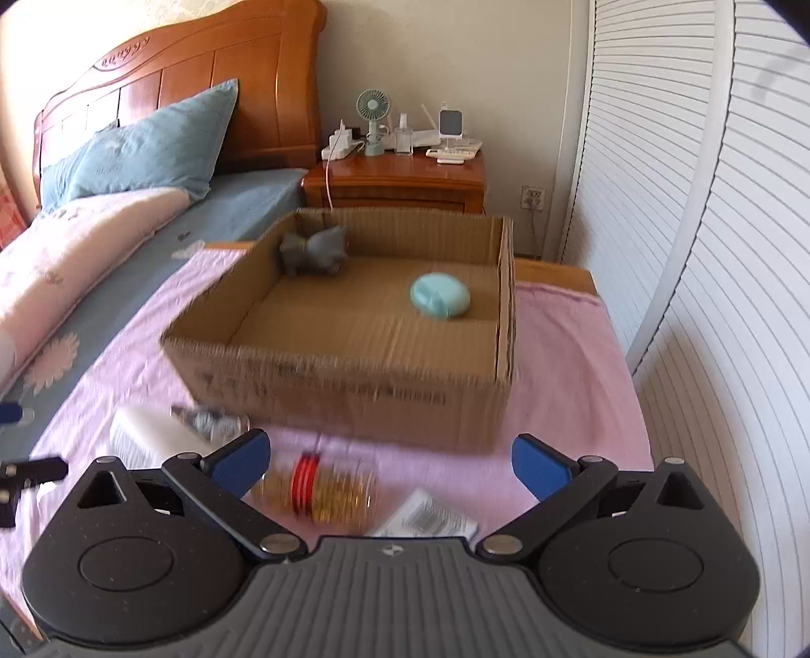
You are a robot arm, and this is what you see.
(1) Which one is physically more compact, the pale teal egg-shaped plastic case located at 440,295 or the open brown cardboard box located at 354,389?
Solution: The pale teal egg-shaped plastic case
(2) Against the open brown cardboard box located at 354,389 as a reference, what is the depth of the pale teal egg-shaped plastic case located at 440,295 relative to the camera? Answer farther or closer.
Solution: Farther
